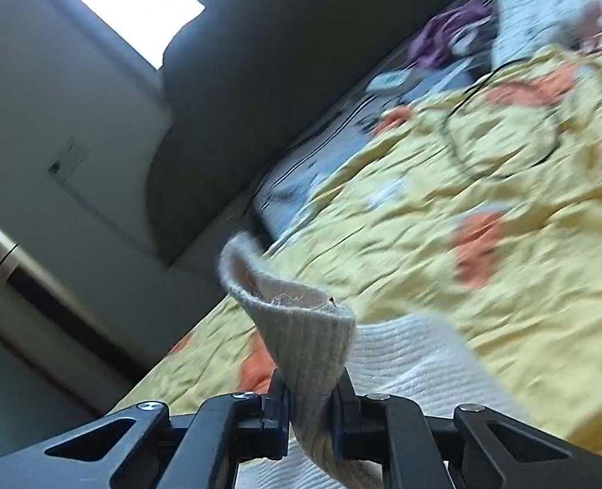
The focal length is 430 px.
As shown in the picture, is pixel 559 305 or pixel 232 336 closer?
pixel 559 305

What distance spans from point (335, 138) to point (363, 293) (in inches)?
30.24

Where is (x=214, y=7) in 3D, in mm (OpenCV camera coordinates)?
(-293, -812, 1293)

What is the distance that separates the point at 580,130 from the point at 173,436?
0.379 m

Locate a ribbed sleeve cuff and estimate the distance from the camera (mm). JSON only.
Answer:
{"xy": [305, 347], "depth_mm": 102}

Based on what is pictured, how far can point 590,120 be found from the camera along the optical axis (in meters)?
0.301

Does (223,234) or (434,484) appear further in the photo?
(223,234)

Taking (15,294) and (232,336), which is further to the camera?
(15,294)

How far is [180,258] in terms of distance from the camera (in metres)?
1.483

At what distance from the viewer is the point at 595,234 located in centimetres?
22.9

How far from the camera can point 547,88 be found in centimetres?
41.6

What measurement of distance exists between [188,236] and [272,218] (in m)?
0.549

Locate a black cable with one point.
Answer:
(540, 163)

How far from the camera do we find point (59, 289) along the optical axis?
1.047 metres

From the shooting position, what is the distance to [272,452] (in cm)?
8.7

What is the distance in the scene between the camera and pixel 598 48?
15.33 inches

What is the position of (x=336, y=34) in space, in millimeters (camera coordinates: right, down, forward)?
(119, -735, 1379)

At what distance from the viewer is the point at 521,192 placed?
1.041 feet

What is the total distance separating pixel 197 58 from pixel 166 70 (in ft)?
0.362
